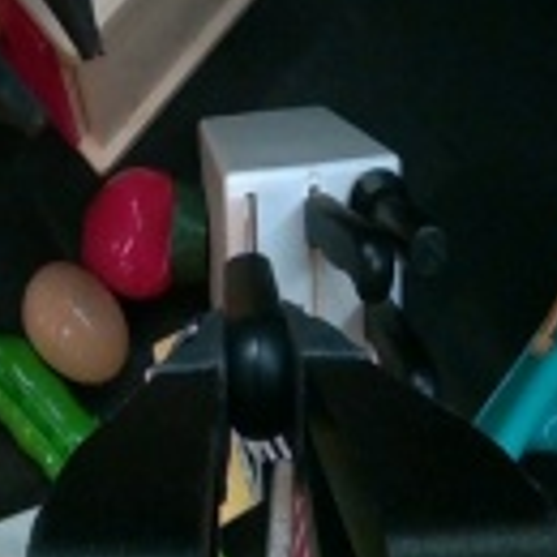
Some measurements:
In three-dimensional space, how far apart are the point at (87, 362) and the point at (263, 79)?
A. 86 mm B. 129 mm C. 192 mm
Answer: C. 192 mm
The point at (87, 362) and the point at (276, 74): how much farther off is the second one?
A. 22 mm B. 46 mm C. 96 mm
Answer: C. 96 mm
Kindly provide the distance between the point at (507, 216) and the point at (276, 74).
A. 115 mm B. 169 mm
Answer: B. 169 mm
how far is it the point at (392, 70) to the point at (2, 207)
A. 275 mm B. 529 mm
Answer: A. 275 mm
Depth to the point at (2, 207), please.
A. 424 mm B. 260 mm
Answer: A. 424 mm
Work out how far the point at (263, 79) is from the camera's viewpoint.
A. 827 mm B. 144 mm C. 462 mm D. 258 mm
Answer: C. 462 mm
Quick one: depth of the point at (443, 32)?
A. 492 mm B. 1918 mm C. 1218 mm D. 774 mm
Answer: A. 492 mm
